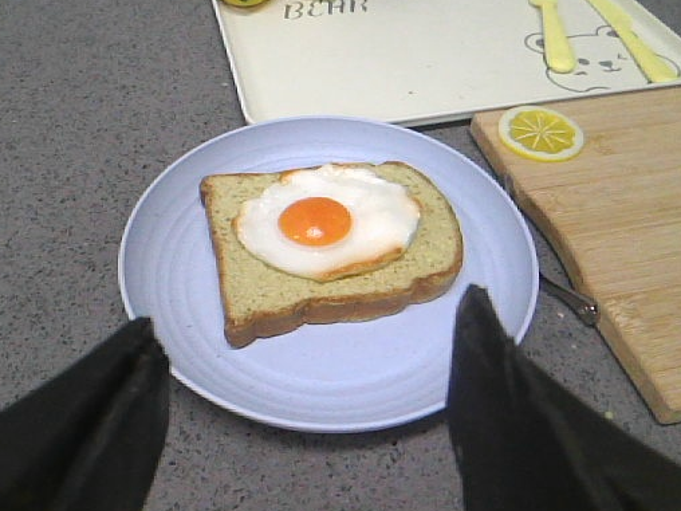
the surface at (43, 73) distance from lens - 0.510 m
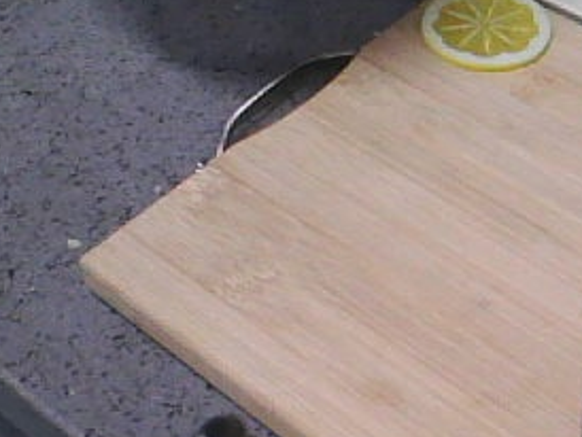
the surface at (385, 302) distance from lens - 0.367 m
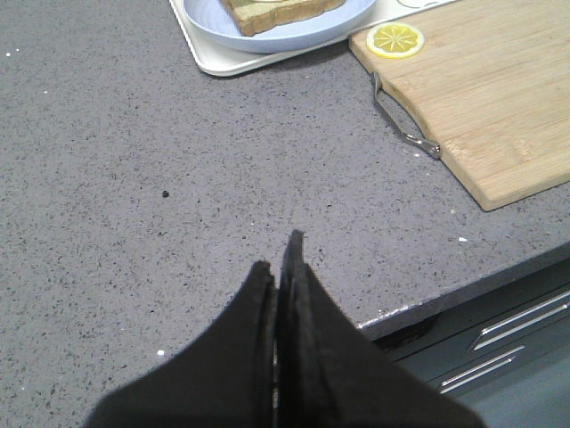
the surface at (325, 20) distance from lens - 0.483 m
